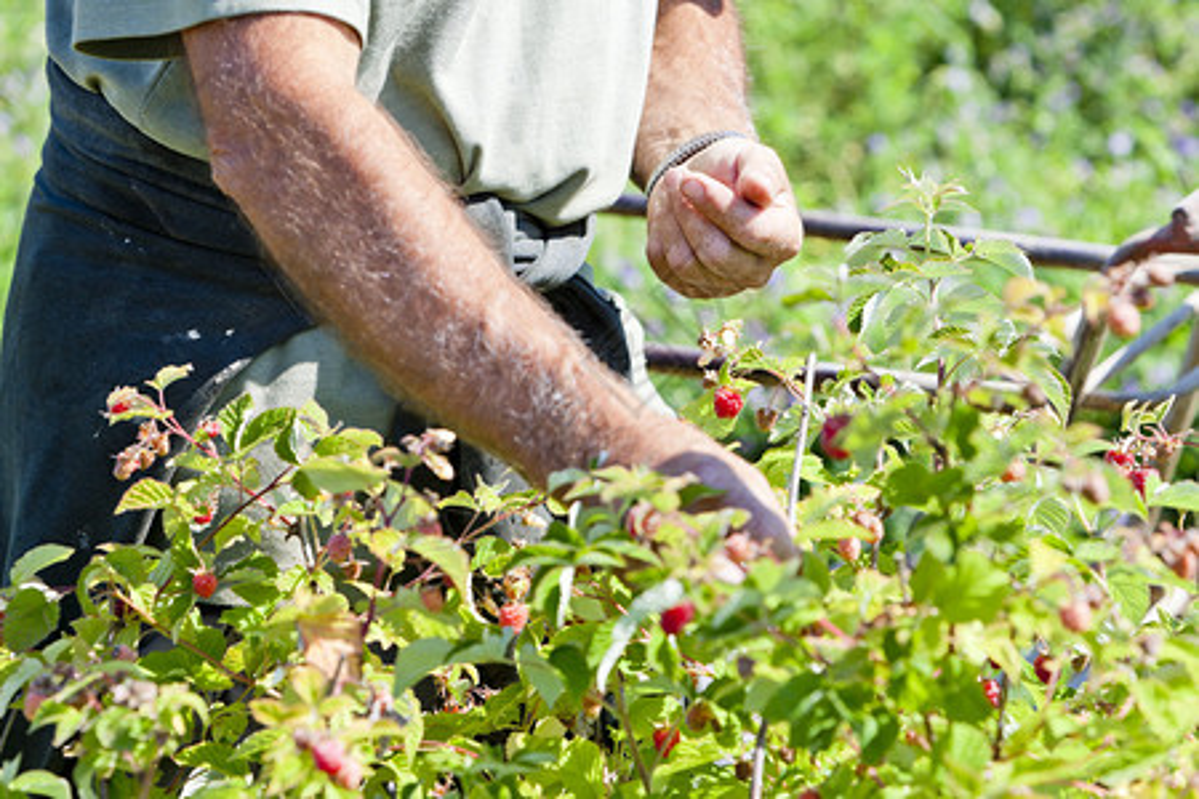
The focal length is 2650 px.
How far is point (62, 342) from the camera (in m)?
1.672
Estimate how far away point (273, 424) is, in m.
1.418
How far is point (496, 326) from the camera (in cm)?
136.4
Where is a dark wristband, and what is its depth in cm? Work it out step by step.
Pixel: (688, 153)
Edge pixels: (646, 185), (736, 131)
Span in the image = √((736 - 646)² + (185 - 131)²) = 105 px
Real span ≈ 7.2 cm
Distance = focal length · real span / span in the image = 2650 · 7.2 / 105 = 181.7 cm
